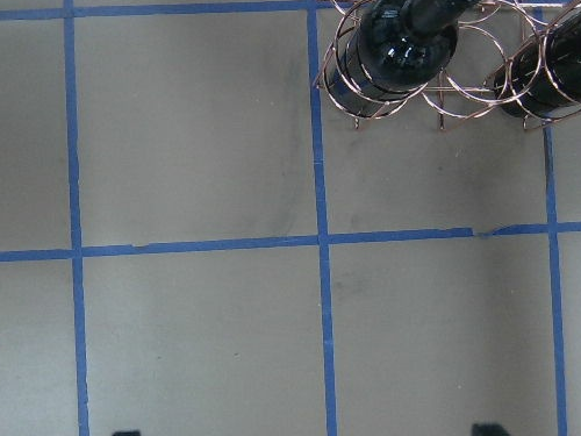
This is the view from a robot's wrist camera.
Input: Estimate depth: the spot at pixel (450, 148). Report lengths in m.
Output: 0.558 metres.
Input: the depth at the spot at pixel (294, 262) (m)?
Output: 0.537 metres.
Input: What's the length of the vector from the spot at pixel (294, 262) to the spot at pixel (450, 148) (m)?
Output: 0.197 metres.
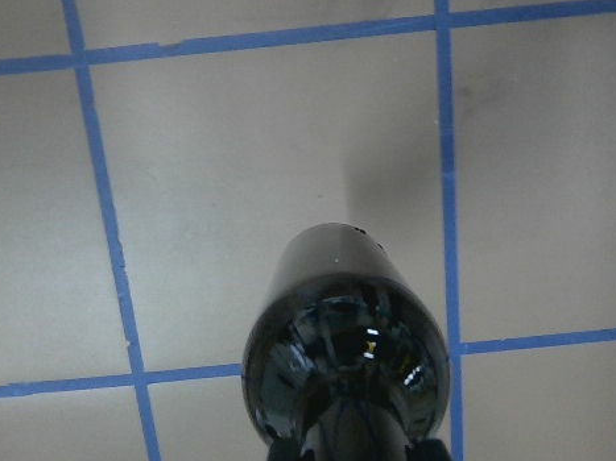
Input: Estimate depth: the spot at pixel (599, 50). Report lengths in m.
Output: 0.412 metres.
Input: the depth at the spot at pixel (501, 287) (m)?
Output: 0.454 metres.
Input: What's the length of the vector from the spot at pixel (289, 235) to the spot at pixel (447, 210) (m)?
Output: 0.116 metres.
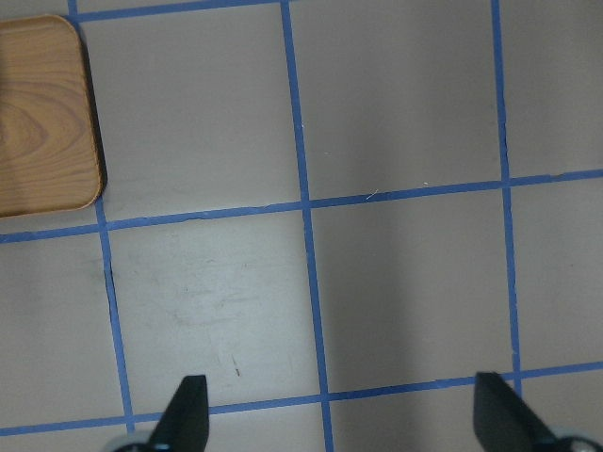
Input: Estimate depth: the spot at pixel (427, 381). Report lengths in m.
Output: 0.539 metres.
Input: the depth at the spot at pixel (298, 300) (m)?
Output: 0.527 metres.
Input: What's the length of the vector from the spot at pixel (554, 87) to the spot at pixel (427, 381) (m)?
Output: 0.386 metres.
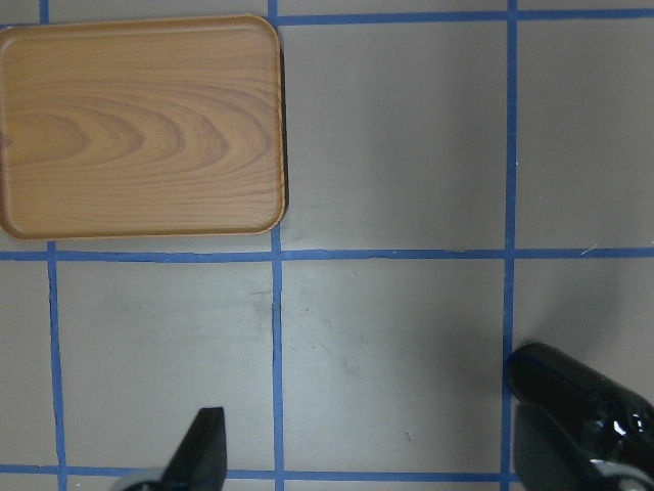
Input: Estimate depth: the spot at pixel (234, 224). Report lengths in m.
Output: 0.495 metres.
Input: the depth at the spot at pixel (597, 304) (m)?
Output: 0.488 metres.
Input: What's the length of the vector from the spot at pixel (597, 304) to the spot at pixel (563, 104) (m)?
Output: 0.207 metres.
